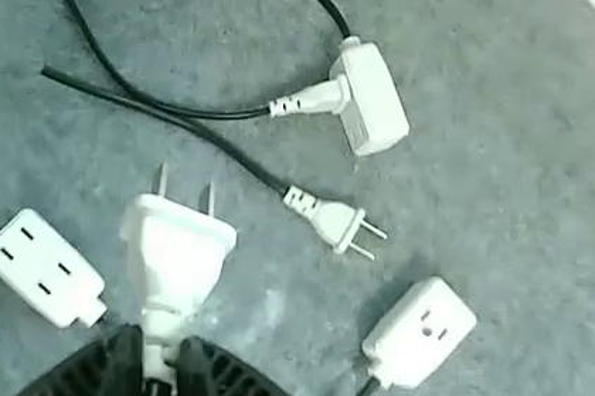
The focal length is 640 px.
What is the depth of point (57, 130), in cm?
30.5
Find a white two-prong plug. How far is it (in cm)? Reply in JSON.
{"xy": [179, 252], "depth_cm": 13.9}
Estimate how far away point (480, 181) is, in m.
0.337
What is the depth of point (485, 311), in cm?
32.5
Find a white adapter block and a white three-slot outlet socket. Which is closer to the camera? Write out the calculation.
White adapter block: pixel (371, 99), depth ≈ 30.4 cm
White three-slot outlet socket: pixel (43, 266), depth ≈ 27.5 cm
Compare the depths: 27.5 < 30.4
Closer to the camera: white three-slot outlet socket
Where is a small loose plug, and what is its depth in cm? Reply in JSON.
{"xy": [340, 225], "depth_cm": 31.3}
